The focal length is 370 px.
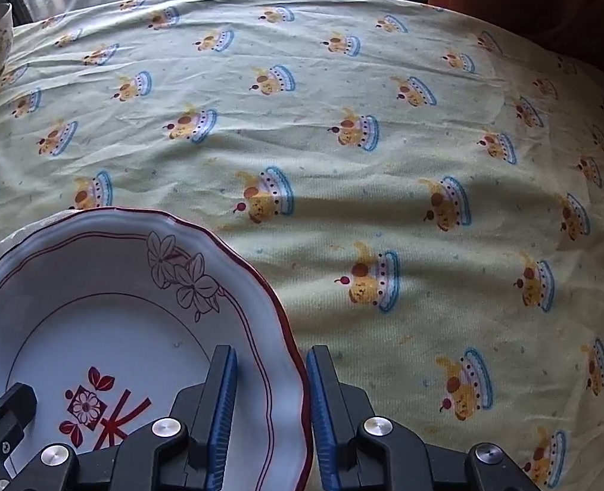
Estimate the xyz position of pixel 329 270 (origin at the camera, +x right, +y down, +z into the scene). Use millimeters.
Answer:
(15, 14, 200)

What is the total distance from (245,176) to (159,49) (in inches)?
7.12

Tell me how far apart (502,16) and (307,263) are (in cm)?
41.4

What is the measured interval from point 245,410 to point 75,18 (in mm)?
470

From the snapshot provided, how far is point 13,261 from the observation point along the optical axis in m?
0.120

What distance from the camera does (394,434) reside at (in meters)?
0.074

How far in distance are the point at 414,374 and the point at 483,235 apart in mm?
102

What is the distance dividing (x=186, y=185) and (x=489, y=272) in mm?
195

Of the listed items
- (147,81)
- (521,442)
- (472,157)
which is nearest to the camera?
(521,442)

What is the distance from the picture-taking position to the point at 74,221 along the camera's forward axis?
129 millimetres

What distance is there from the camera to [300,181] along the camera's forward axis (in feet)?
0.727

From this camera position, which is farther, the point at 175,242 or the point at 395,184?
the point at 395,184

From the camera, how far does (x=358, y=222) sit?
0.214m

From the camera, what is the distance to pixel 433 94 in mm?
275

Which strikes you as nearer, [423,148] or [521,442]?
[521,442]

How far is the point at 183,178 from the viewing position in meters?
0.221

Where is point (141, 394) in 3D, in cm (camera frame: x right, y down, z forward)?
(-6.2, 5.8, 12.5)

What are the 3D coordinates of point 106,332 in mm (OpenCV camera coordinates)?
(-78, 35, 130)

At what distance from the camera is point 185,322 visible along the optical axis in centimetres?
12.9

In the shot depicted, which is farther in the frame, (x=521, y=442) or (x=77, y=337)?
(x=521, y=442)

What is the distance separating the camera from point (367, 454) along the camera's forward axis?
73mm

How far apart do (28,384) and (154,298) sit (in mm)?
73

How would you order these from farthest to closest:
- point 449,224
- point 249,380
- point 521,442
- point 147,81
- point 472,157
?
point 147,81, point 472,157, point 449,224, point 521,442, point 249,380
